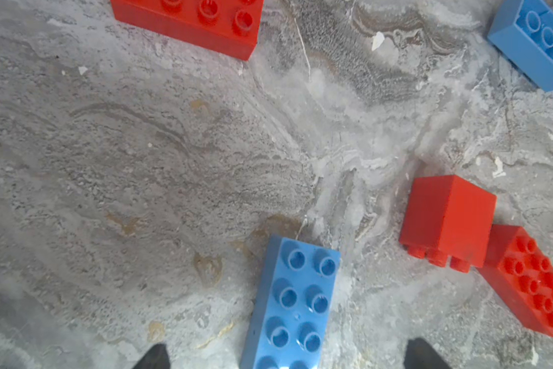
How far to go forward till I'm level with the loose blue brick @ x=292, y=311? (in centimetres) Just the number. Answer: 5.1
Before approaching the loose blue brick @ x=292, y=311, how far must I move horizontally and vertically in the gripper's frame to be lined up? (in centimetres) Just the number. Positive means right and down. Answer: (0.4, 3.7)
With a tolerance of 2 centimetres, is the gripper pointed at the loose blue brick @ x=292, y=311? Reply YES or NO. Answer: NO.
